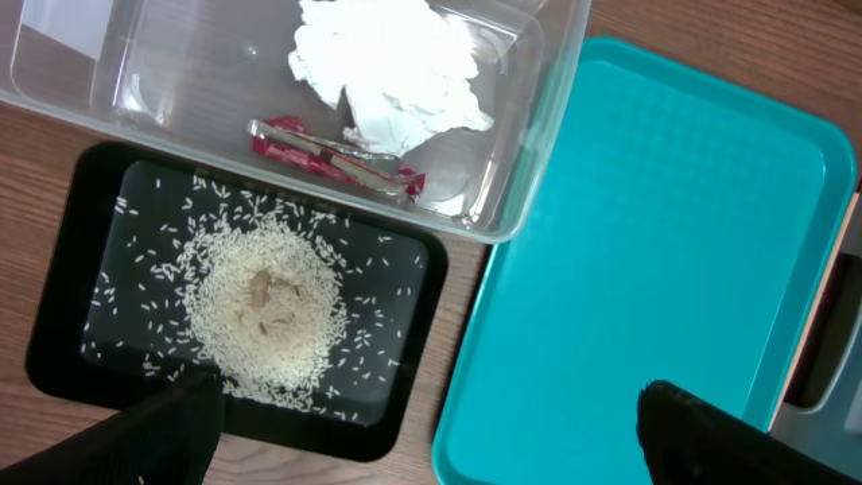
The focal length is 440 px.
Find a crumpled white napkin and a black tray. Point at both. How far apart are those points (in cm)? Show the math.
Crumpled white napkin: at (384, 68), depth: about 31.9 cm
Black tray: at (68, 214), depth: about 32.2 cm
Gap in the image plane: about 25.9 cm
Depth gap = 32.2 - 31.9 = 0.3 cm
Distance = sqrt(gap in the image plane^2 + depth gap^2) = sqrt(25.9^2 + 0.3^2) = 25.9 cm
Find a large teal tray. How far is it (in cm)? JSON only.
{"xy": [648, 270], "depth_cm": 39.3}
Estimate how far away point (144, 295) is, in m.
0.344
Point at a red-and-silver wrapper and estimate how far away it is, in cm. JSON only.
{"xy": [333, 156], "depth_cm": 30.1}
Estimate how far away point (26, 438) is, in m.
0.347
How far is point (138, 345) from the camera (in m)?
0.346
